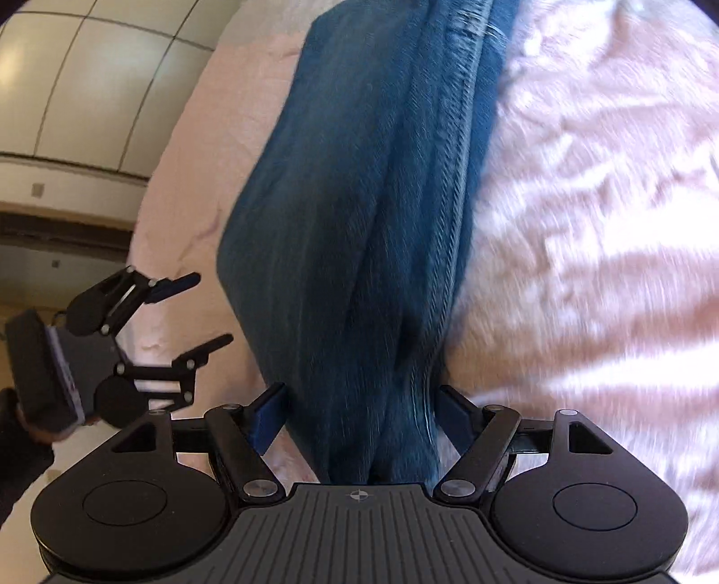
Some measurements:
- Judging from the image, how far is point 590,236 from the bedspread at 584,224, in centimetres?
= 0.6
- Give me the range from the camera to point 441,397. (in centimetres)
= 12.9
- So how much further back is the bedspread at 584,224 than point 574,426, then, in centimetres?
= 3.1
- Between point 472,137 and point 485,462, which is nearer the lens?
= point 485,462
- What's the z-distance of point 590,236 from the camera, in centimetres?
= 10.5
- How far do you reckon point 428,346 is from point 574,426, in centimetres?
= 7.0
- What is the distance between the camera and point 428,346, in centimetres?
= 13.6
